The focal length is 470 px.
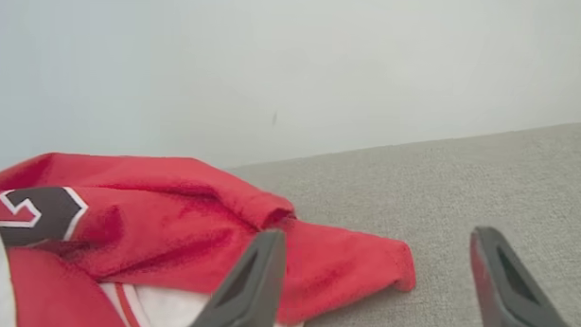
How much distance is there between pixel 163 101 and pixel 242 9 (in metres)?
0.16

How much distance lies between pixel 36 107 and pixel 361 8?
1.447 feet

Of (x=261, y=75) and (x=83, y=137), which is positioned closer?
(x=261, y=75)

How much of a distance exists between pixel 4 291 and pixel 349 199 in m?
0.22

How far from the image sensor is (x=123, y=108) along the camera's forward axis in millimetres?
672

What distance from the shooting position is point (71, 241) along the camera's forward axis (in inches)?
10.13

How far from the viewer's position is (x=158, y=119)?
0.67 m

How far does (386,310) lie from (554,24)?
0.47 m

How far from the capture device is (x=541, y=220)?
0.907ft

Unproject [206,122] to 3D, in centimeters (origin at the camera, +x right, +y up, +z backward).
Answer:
(-10.5, 5.1, -66.0)

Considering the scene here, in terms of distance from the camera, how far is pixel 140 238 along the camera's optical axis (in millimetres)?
245

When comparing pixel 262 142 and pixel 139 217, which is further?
pixel 262 142

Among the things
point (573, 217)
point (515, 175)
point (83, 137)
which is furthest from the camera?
point (83, 137)

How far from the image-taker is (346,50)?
59.3 centimetres

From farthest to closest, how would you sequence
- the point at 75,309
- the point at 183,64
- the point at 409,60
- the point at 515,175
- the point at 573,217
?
the point at 183,64, the point at 409,60, the point at 515,175, the point at 573,217, the point at 75,309

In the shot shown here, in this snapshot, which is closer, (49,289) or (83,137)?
(49,289)

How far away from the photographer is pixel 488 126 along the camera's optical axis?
590 mm

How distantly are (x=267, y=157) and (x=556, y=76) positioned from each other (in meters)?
0.40

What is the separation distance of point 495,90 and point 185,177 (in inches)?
17.79

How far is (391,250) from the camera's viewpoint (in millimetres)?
249

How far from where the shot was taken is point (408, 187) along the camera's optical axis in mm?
359

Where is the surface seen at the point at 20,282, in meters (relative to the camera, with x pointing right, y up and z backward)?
(-0.129, -0.059, -0.247)

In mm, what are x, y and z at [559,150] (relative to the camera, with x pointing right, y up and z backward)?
(232, 15, -369)
